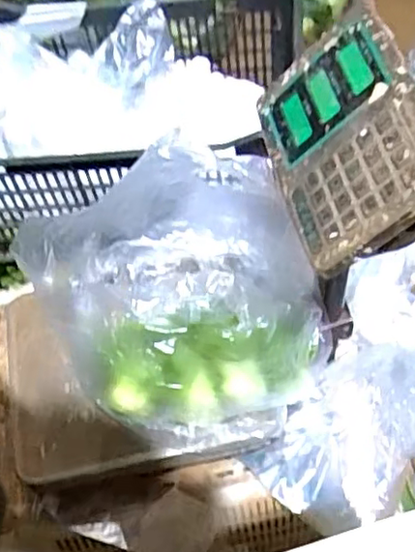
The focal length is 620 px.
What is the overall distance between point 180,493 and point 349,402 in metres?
0.26

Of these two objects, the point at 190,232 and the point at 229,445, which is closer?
the point at 229,445

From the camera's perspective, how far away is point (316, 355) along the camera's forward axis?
80.9cm

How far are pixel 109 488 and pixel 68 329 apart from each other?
24.6 centimetres

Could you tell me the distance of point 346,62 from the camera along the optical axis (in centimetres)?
67.1

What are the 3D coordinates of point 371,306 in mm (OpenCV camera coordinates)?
(241, 49, 916)

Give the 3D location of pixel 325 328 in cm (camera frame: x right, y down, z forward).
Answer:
(15.7, 7.3, 82.6)

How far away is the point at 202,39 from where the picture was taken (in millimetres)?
1436

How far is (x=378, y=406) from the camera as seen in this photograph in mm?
822

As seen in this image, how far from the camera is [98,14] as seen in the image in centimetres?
129.5

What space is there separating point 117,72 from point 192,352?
753mm

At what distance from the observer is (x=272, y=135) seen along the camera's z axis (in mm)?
723

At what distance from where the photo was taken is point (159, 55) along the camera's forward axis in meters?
1.30

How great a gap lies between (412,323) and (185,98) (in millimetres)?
635

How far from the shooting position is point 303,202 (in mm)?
627

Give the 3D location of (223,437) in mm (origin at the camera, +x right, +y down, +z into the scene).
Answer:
(20, 199, 743)

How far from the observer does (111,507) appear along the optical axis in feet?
2.60

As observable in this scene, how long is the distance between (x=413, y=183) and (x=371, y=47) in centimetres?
17.9

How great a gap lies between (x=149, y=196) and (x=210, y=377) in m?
0.28
